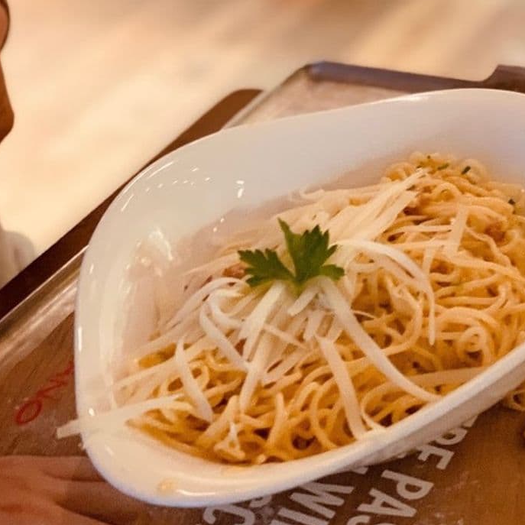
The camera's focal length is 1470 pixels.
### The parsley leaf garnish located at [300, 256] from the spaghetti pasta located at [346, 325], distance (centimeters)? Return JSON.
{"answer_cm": 3.7}

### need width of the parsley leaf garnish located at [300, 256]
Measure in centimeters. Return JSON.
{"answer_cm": 3.9}

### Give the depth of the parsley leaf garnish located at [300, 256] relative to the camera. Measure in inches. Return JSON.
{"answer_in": 25.0}

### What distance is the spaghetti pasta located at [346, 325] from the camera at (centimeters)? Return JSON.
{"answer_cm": 62.3}

